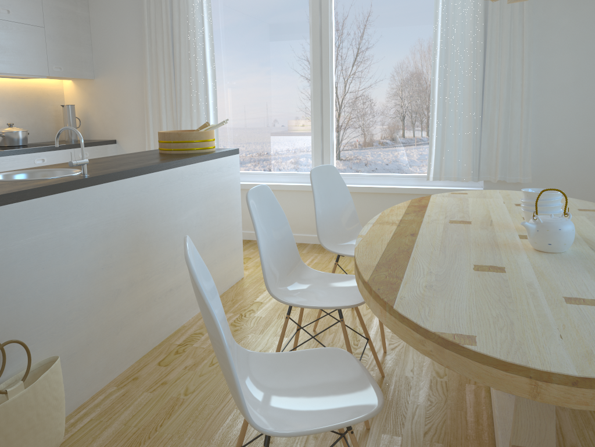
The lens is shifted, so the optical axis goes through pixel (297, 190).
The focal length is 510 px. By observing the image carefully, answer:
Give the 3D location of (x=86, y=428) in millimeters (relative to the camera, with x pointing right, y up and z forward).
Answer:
(-826, -931, 2018)

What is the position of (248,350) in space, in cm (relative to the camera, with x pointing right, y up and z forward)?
(-15, -49, 158)

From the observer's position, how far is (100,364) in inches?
90.4

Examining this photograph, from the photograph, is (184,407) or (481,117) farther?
(481,117)

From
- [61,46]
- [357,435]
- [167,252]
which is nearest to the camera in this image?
[357,435]

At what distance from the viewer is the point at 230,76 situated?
479cm

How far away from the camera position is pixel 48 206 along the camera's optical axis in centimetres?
198

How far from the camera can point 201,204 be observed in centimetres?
315

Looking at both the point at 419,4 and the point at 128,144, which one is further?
the point at 128,144

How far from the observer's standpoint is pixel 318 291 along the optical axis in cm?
220

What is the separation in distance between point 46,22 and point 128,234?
3003 mm

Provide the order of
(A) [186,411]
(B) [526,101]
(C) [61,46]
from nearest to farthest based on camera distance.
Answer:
1. (A) [186,411]
2. (B) [526,101]
3. (C) [61,46]

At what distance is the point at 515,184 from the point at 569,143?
0.49 meters

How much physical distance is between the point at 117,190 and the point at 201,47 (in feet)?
8.73

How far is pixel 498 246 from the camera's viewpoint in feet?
5.94

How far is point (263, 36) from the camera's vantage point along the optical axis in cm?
463

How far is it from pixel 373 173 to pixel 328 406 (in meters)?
3.32

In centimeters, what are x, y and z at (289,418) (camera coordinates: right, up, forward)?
(-2, -57, 128)

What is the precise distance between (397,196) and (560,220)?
106 inches

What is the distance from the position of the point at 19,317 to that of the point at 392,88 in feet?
11.0

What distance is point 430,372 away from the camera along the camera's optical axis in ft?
7.82

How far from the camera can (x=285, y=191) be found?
15.4 ft
